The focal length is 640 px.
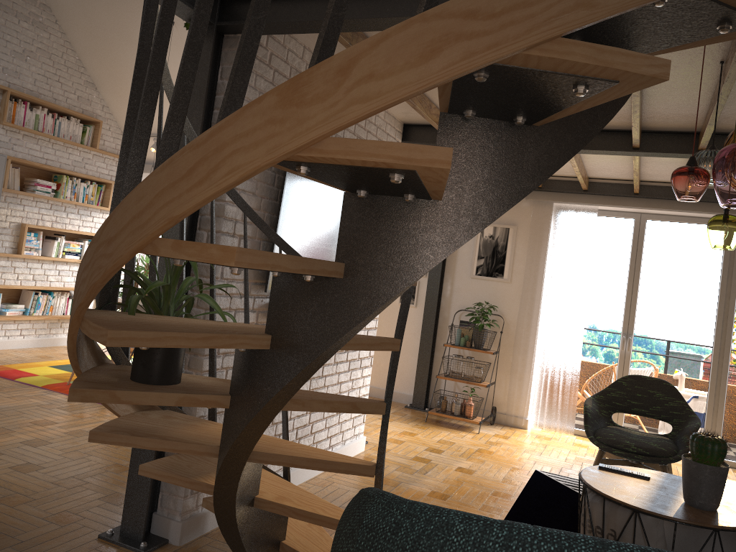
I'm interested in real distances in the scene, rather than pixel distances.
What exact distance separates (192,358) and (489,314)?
3.82 metres

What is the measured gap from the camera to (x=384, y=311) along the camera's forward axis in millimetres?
6948

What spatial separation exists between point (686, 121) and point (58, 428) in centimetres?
455

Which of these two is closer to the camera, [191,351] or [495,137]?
[495,137]

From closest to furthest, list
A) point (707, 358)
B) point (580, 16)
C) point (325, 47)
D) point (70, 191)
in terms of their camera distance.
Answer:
point (580, 16), point (325, 47), point (707, 358), point (70, 191)

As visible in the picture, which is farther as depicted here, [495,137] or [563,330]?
[563,330]

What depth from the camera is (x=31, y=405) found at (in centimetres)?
483

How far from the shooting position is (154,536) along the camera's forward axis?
9.44ft

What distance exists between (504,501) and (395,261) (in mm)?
2977

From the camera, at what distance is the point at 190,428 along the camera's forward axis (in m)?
2.39

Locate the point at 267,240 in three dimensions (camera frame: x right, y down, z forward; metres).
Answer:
(-0.52, -0.04, 3.29)

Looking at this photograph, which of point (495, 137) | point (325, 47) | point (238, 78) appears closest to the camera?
point (325, 47)

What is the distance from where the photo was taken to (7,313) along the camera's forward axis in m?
6.95

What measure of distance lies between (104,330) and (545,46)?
1.15 meters

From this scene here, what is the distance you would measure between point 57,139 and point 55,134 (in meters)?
0.14

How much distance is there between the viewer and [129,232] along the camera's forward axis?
1.42 metres

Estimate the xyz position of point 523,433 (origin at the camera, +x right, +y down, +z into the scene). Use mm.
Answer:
(1487, 1760, 6087)

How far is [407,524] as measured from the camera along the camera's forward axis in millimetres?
1075

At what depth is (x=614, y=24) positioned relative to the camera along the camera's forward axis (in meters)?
1.51

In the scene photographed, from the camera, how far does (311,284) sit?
5.65 feet

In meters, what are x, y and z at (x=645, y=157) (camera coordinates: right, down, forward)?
(2.17, -0.71, 4.98)

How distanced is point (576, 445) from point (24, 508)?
15.0ft

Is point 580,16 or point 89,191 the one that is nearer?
point 580,16
